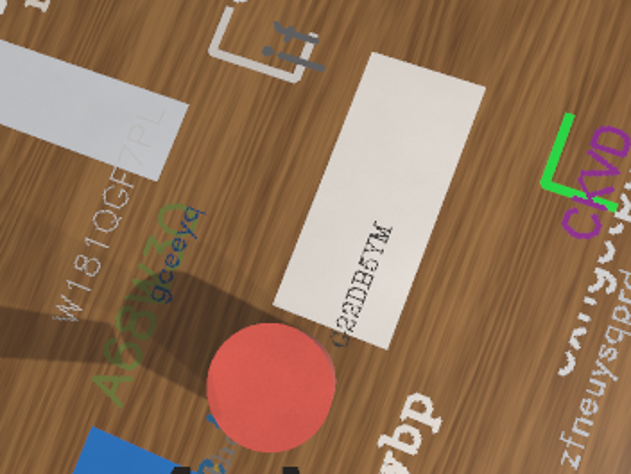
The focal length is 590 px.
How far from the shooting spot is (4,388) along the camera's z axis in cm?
22.5

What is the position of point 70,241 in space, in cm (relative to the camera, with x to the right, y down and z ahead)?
(-10.1, 0.2, 23.5)

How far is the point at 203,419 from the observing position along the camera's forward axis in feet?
0.718

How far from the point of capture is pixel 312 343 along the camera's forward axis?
0.596 feet

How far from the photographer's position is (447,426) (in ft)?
0.703

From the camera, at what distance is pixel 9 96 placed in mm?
248

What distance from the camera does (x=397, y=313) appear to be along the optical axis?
0.731 feet

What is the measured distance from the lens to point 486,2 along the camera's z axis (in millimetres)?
244

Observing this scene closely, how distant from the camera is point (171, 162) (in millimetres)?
239

